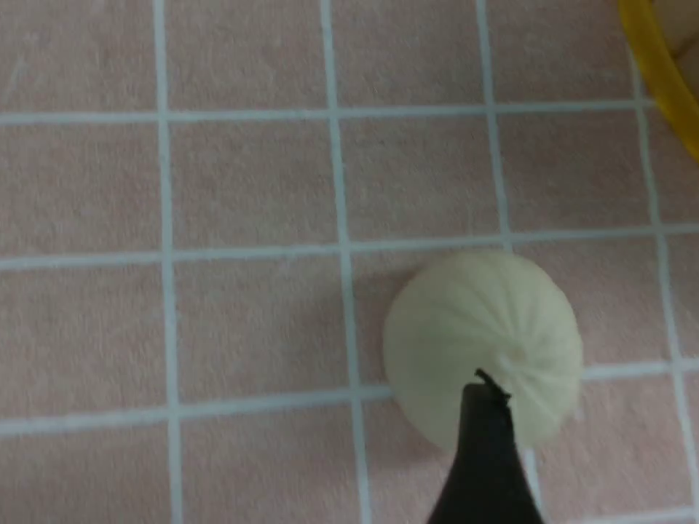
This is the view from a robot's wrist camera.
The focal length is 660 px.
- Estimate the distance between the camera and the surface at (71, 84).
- 19.4 cm
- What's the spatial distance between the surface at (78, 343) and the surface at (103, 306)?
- 1.1 cm
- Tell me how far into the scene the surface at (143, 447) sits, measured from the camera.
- 17.7 cm
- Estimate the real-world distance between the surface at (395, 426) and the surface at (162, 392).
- 6.4 cm
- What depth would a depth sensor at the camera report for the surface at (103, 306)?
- 18.3 cm
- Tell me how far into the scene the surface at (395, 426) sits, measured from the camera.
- 18.3 cm
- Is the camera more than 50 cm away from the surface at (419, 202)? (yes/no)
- No
